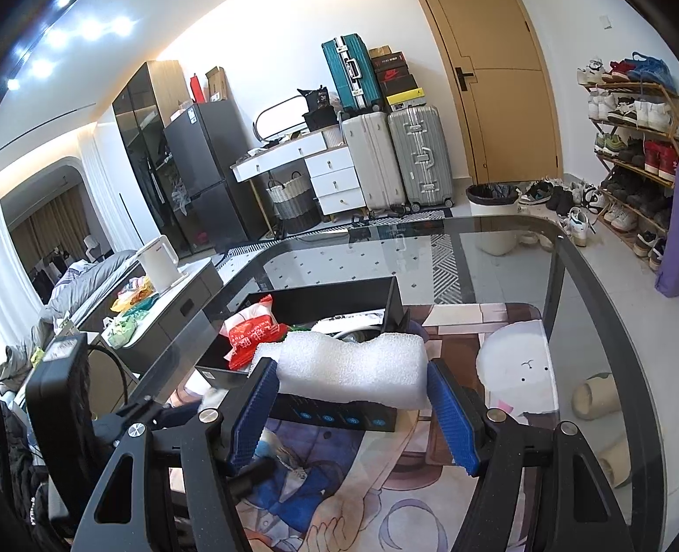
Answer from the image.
The depth of point x=290, y=151 is 1836 millimetres.
The difference in camera distance, point x=381, y=72 minus point x=550, y=405, is 1338 millimetres.
Point x=360, y=365 appears at a camera distance of 111 millimetres.
In the depth comparison of point x=542, y=246 and point x=323, y=407, the closer one is point x=323, y=407.
The picture puts point x=200, y=422 at a depth of 65 millimetres.
